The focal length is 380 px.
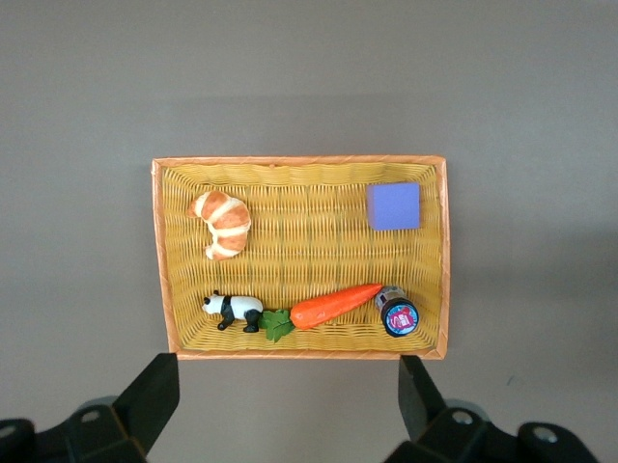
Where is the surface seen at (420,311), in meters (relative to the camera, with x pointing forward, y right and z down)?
(0.563, 0.163, 0.114)

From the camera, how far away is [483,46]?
21.22 inches

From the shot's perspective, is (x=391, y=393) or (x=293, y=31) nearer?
(x=293, y=31)

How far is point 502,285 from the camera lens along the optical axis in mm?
582

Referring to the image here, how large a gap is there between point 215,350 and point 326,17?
1.667ft

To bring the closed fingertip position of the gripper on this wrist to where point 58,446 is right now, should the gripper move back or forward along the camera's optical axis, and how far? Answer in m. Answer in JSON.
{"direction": "back", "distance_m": 0.065}

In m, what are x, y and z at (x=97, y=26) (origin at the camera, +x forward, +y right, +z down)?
(0.540, -0.313, -0.305)

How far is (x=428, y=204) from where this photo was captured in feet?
1.723

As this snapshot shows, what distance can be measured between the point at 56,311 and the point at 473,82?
2.405ft

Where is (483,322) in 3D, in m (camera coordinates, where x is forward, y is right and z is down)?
(0.589, 0.271, 0.138)

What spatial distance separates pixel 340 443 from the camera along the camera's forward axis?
615 mm

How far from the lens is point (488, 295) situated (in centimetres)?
58.4

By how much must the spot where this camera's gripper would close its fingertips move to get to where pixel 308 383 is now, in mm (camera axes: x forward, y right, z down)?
(439, 5, 177)

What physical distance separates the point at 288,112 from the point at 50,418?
0.629 meters

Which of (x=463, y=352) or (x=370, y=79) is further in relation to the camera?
(x=463, y=352)

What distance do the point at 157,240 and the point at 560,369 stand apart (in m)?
0.652

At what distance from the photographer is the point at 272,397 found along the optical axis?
0.607 meters

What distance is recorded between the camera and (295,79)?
0.547 m

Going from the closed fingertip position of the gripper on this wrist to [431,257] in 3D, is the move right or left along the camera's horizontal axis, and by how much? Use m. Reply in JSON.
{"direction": "right", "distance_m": 0.179}

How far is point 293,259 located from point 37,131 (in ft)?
1.414

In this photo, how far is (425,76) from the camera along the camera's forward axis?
54.5cm

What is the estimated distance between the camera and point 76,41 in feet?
1.780

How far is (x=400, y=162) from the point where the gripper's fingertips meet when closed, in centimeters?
39.3

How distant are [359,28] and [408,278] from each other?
1.230ft

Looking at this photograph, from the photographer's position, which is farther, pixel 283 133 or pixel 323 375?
pixel 323 375
